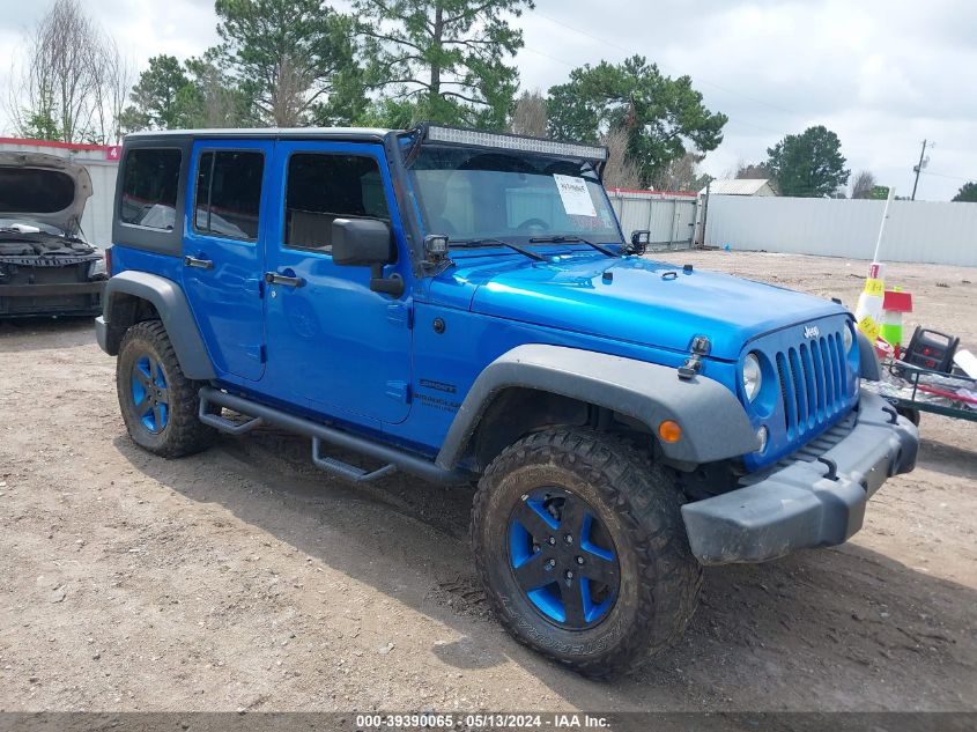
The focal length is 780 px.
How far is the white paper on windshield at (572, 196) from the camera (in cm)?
445.7
